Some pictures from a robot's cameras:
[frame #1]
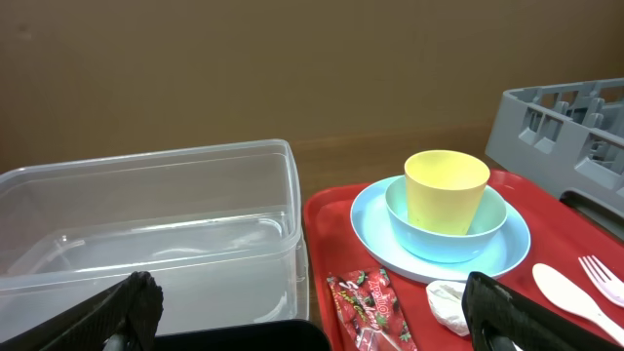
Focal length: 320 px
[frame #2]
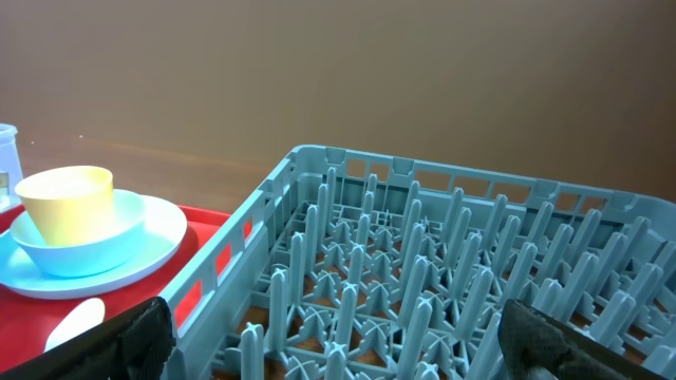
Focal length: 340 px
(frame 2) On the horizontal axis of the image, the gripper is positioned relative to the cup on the right.
